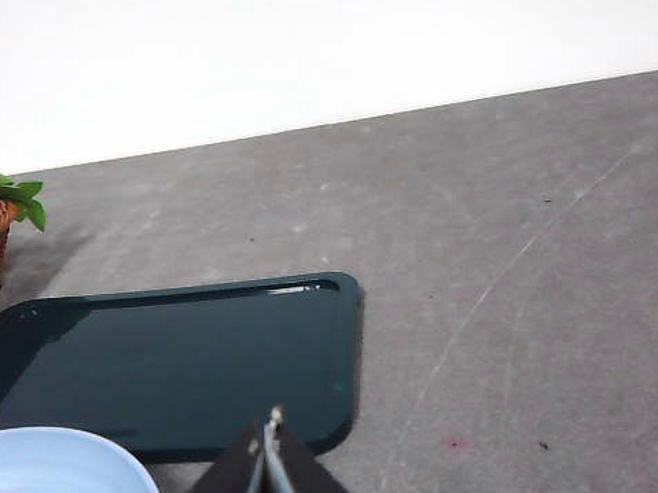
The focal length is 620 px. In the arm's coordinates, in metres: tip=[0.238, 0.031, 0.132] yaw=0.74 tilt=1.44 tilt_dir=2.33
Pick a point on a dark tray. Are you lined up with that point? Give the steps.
Dark tray: pixel (173, 364)
Spot straight below the gripper: below the picture
Gap right in the picture ≈ -0.073 m
Gap up in the picture ≈ 0.217 m
Picture right, in the arm's axes = (cos(yaw), sin(yaw)) = (cos(0.74), sin(0.74)) = (0.738, 0.674)
Picture up, in the arm's axes = (-sin(yaw), cos(yaw)) = (-0.674, 0.738)
Move = gap right × picture right + gap up × picture up = -0.073 × (0.738, 0.674) + 0.217 × (-0.674, 0.738) = (-0.200, 0.111) m
New position = tip + move = (0.238, 0.031) + (-0.200, 0.111) = (0.038, 0.142) m
Length of the move = √((-0.200)² + 0.111²) = 0.229 m
Lined up (within 0.02 m)? 0.229 ≥ 0.02, so no
